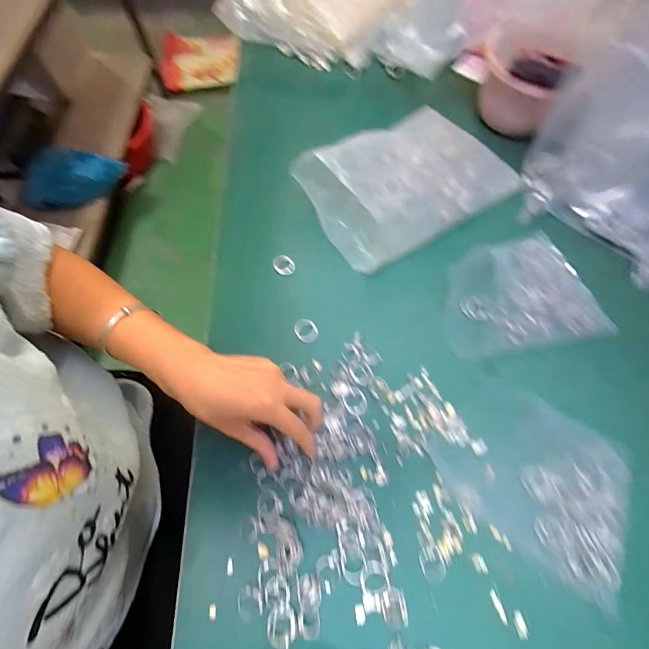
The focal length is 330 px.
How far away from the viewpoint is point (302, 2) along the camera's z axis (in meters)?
0.56

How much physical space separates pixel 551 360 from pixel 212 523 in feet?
1.22

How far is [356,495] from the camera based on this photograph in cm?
30.3

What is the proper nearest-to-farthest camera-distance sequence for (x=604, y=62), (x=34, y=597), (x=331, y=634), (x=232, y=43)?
(x=34, y=597) < (x=331, y=634) < (x=604, y=62) < (x=232, y=43)

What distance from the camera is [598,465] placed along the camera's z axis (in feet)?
1.03

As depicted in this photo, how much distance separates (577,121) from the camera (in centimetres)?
42.2

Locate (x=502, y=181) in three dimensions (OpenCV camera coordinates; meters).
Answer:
(0.241, -0.195, 0.450)

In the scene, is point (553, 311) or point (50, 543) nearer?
point (50, 543)

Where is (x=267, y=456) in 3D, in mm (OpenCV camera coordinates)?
(-50, 117, 294)

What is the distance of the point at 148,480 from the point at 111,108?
5.604ft

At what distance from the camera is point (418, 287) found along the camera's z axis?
41.3 cm

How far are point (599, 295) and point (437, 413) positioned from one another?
0.885 feet

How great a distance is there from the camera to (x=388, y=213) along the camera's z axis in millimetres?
381

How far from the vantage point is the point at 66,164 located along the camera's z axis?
103.9 cm

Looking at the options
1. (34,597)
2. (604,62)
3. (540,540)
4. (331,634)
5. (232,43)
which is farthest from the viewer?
(232,43)

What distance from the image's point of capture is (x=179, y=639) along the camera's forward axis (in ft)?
0.85

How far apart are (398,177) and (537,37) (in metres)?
0.23

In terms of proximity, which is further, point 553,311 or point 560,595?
point 553,311

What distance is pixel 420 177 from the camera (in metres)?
0.41

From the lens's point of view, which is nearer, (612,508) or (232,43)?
(612,508)

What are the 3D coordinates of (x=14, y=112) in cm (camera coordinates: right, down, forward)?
(-98.5, -67.5, 105.5)

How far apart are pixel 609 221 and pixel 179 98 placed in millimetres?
1802

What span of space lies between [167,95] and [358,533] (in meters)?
1.98
